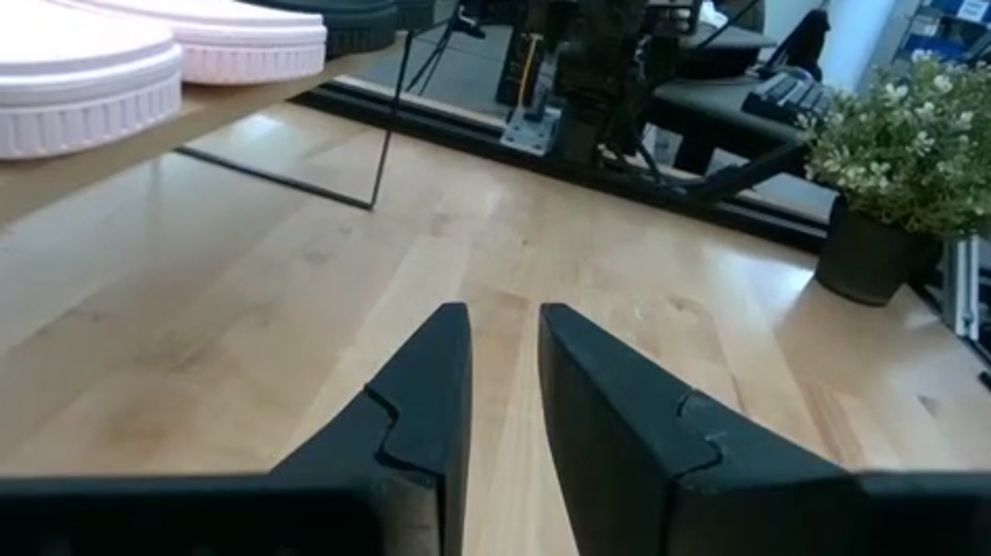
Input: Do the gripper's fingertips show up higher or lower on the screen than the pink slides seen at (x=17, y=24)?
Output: lower
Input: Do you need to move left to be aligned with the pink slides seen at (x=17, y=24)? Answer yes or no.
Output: yes
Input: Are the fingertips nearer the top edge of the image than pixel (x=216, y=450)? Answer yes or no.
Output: yes
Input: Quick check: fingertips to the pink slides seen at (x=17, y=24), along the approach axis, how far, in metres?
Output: 0.102
